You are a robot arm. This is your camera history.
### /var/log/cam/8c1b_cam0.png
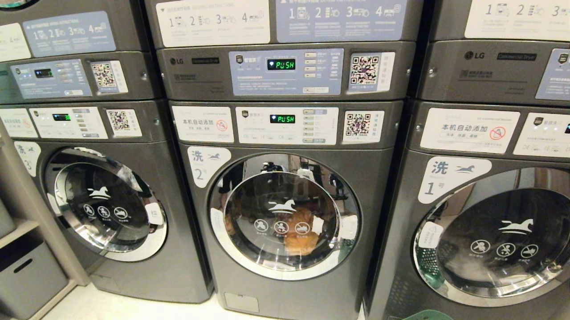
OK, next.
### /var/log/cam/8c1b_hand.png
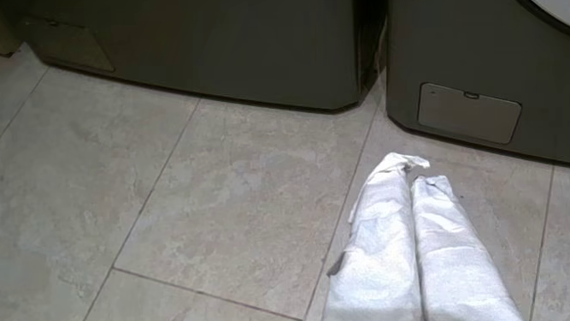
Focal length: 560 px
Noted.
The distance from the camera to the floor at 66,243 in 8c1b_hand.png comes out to 46.4 inches.
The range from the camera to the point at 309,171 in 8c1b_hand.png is 44.9 inches.
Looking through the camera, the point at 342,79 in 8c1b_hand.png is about 43.0 inches away.
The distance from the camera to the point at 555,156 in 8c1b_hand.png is 39.7 inches.
